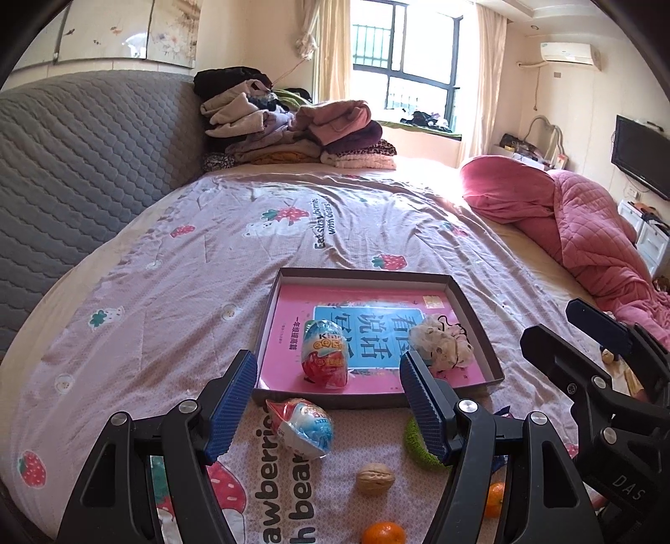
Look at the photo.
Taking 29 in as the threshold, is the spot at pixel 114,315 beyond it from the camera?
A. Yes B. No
B
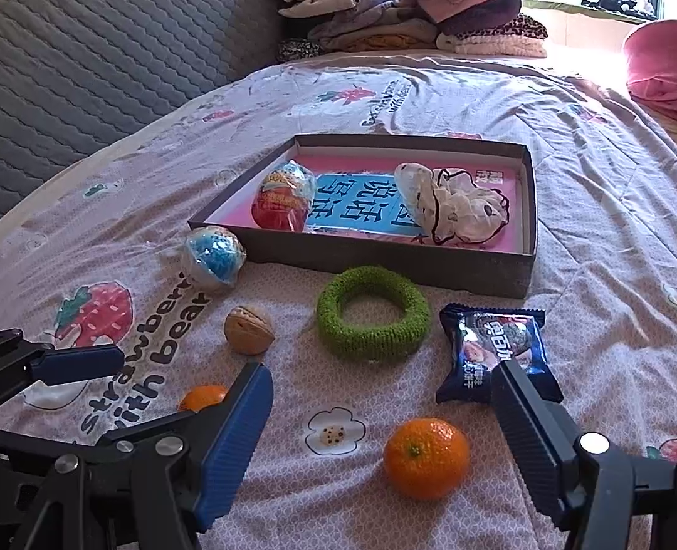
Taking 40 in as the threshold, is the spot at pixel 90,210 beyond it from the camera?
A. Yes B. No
B
